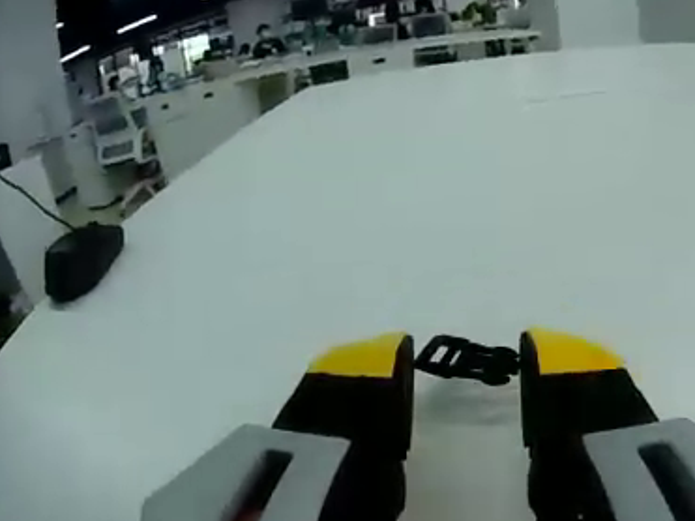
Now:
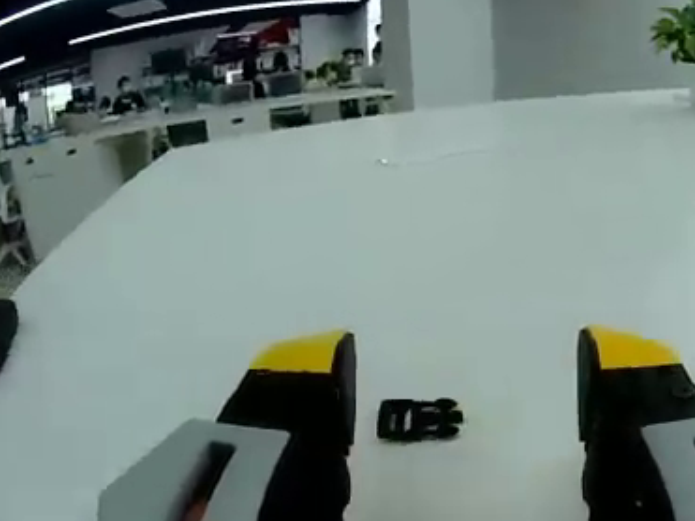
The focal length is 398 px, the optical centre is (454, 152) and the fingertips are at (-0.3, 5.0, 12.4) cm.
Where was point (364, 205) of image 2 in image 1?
[482, 141]
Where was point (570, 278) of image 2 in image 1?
[681, 238]
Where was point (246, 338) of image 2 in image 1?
[343, 277]
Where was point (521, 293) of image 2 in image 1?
[624, 247]
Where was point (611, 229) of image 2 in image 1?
out of view
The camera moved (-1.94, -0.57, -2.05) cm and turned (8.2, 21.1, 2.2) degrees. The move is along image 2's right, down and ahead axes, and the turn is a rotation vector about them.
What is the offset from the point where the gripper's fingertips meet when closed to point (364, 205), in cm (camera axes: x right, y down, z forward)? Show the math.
Same point in image 1: (482, 141)
Lens distortion: too large to triangulate
Depth ≈ 37.9 cm
Right of the camera ≈ -8.8 cm
Down from the camera ≈ 5.2 cm
From the fingertips = (right, down, depth) - fingertips = (-8.8, 5.2, 37.9) - (-0.3, 5.0, 12.4) = (-8.5, 0.2, 25.5) cm
Is that point where the fingertips would close? no
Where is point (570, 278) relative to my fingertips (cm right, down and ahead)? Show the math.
Same point in image 1: (681, 238)
Lens distortion: too large to triangulate
Depth ≈ 22.7 cm
Right of the camera ≈ 7.1 cm
Down from the camera ≈ 7.7 cm
From the fingertips = (right, down, depth) - fingertips = (7.1, 7.7, 22.7) - (-0.3, 5.0, 12.4) = (7.4, 2.7, 10.3) cm
Is that point where the fingertips would close? no
